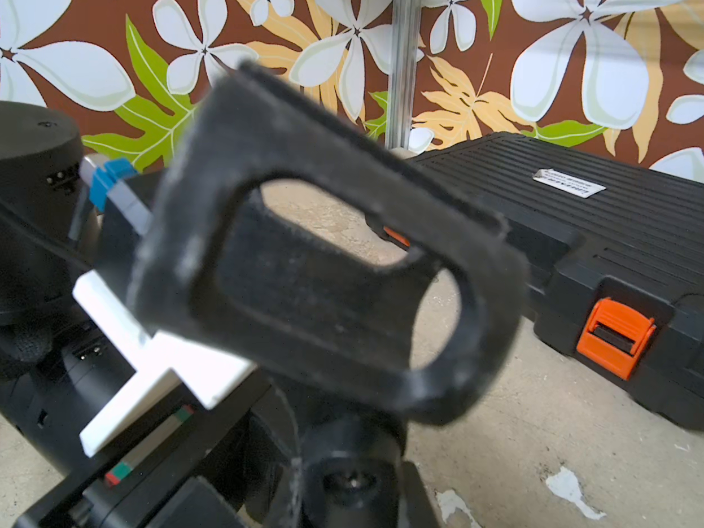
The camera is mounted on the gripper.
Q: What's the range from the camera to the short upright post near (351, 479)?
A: 66 millimetres
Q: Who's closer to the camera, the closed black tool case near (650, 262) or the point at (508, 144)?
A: The closed black tool case near (650, 262)
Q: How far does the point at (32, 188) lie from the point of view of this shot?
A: 118 millimetres
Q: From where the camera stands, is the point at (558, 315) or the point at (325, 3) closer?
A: The point at (558, 315)
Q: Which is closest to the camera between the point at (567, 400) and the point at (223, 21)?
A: The point at (567, 400)
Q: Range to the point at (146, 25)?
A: 509 millimetres
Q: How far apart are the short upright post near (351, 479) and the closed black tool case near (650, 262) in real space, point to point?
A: 315 millimetres
